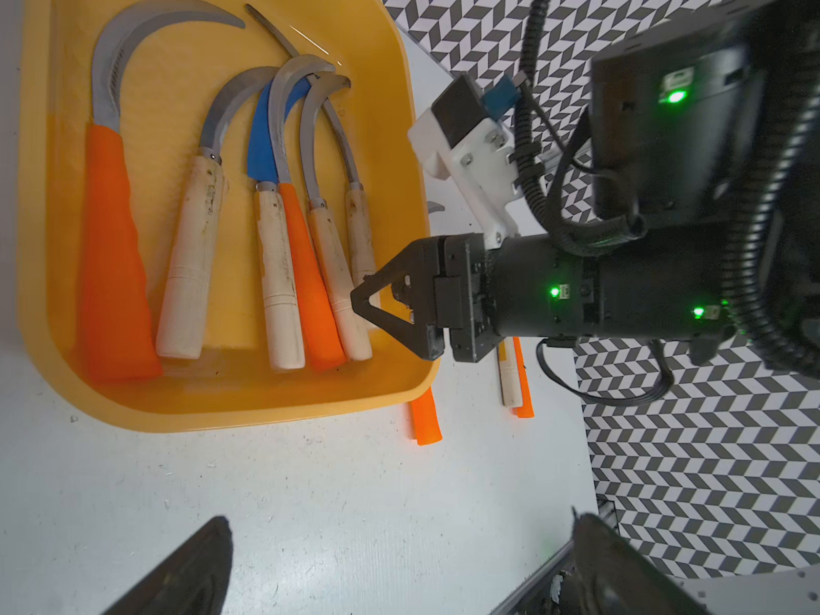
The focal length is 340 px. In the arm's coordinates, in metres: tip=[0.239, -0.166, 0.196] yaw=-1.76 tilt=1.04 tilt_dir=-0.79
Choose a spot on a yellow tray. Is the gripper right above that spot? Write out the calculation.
Yellow tray: at (39, 241)
Going straight down, the gripper lands at: (182, 477)
Offset right in the image ≈ -0.087 m
Offset up in the image ≈ 0.088 m
Image right, in the arm's axes = (cos(yaw), sin(yaw)) = (cos(-1.76), sin(-1.76)) = (-0.188, -0.982)
Image up, in the arm's axes = (-sin(yaw), cos(yaw)) = (0.982, -0.188)
Move = offset right · image right + offset up · image up = -0.087 · (-0.188, -0.982) + 0.088 · (0.982, -0.188) = (0.103, 0.069) m
New position = tip + move = (0.239, -0.166) + (0.103, 0.069) = (0.342, -0.097) m
Distance to move = √(0.103² + 0.069²) = 0.124 m
Lined up (within 0.02 m)? 0.124 ≥ 0.02, so no
